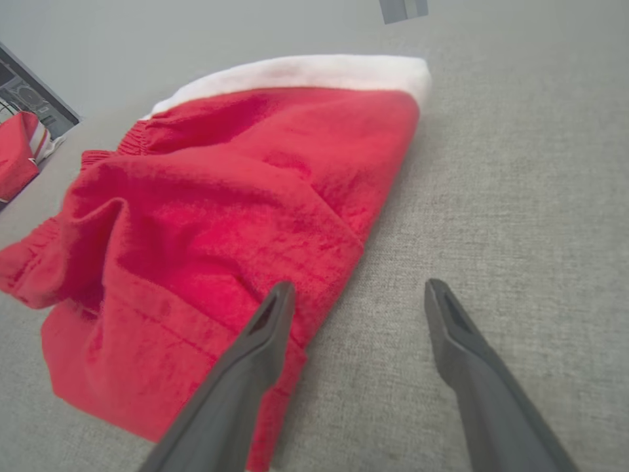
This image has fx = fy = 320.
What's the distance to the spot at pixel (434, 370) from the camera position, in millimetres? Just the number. 95
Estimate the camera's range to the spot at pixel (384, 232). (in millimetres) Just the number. 135
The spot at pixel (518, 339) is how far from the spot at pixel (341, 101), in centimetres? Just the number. 11.1
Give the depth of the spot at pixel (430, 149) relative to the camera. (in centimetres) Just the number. 15.3
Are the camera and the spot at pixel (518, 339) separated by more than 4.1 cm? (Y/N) Y
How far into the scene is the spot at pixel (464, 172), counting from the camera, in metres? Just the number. 0.136
